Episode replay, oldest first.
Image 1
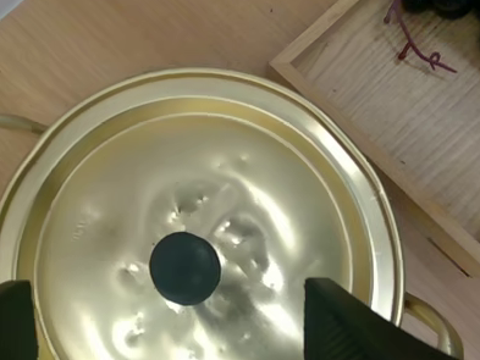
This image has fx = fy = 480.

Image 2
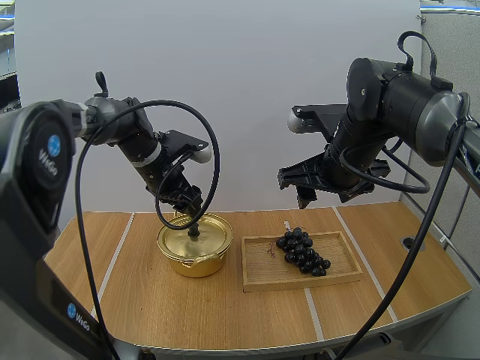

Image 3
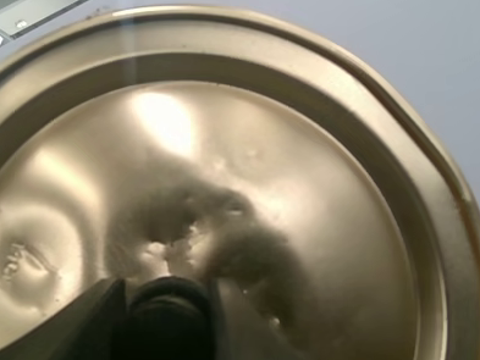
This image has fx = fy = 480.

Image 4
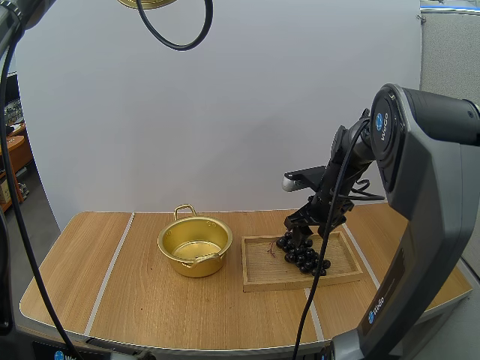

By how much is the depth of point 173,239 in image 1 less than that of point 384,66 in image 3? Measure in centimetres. 16.9 centimetres.
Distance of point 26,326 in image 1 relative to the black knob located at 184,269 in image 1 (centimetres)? 6.4 centimetres.
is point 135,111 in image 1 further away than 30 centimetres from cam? No.
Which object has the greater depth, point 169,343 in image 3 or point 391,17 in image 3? Point 391,17 in image 3.
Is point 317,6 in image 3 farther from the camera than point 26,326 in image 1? Yes.
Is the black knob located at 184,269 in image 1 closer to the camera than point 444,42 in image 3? Yes.
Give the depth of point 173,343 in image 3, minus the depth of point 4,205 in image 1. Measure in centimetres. -8.4 centimetres.
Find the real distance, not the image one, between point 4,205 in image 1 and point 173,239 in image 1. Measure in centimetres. 8.1 centimetres.
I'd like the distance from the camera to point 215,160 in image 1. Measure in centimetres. 20.3 centimetres.
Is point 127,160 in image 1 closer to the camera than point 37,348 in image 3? No.
